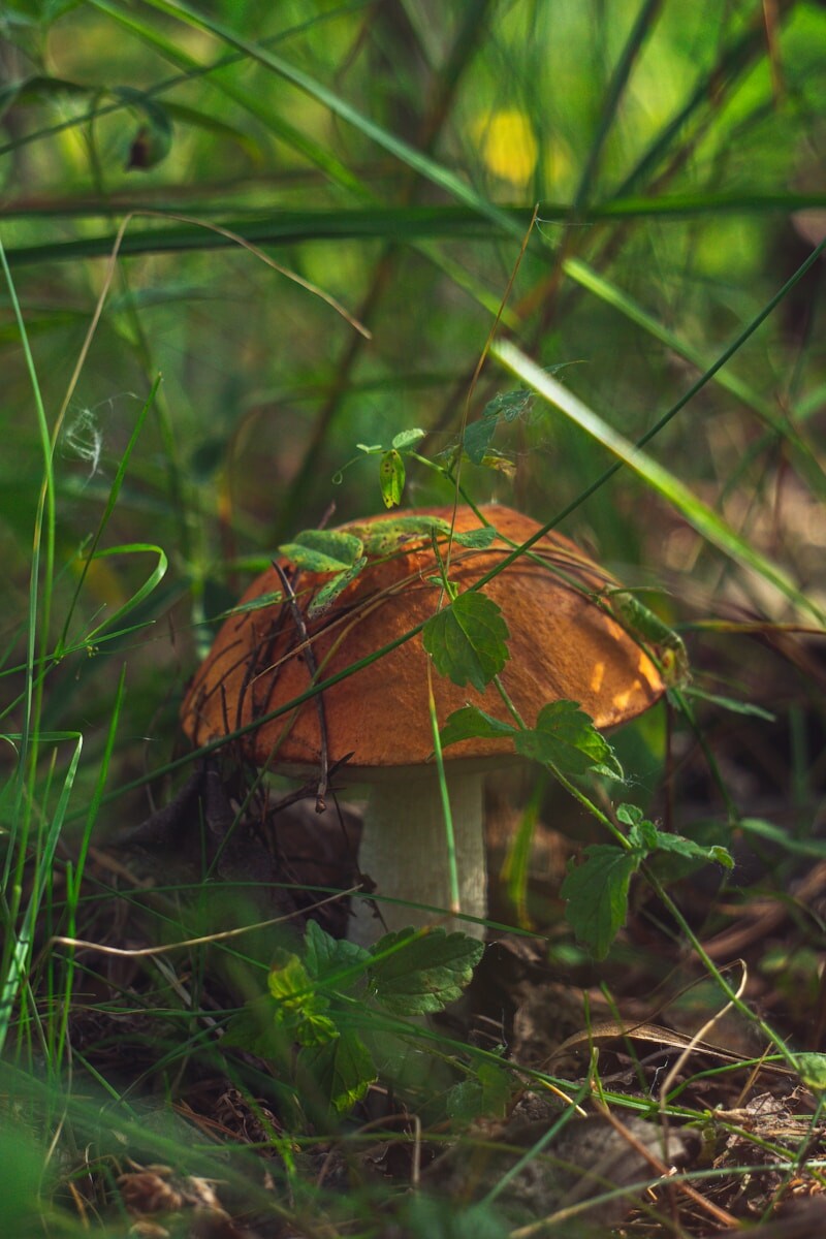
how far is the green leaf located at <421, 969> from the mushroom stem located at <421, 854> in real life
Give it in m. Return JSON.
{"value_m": 0.066}
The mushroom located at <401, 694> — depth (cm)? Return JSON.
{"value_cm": 27.0}
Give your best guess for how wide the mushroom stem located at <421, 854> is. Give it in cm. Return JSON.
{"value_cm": 3.1}
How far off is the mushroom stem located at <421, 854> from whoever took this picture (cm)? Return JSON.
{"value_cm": 31.3}
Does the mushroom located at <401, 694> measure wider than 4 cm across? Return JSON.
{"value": true}
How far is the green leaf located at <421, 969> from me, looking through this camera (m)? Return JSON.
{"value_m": 0.248}
